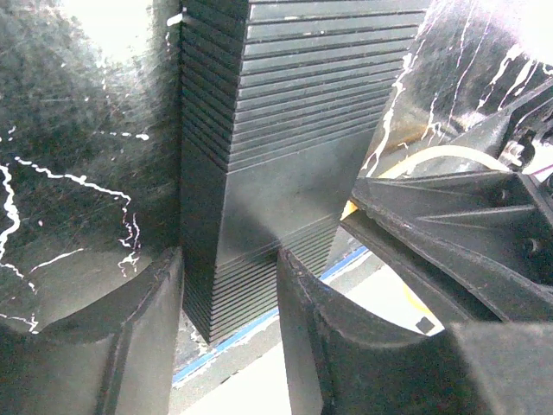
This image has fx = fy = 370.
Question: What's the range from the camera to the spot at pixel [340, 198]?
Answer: Approximately 152 millimeters

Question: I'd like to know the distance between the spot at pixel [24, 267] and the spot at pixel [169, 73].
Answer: Approximately 73 millimeters

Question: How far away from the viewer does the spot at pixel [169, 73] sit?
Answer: Approximately 100 millimeters

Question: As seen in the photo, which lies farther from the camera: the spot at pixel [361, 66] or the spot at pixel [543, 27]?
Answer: The spot at pixel [543, 27]

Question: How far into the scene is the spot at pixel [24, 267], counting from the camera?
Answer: Approximately 105 millimeters

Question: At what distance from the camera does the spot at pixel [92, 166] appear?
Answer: Approximately 101 millimeters

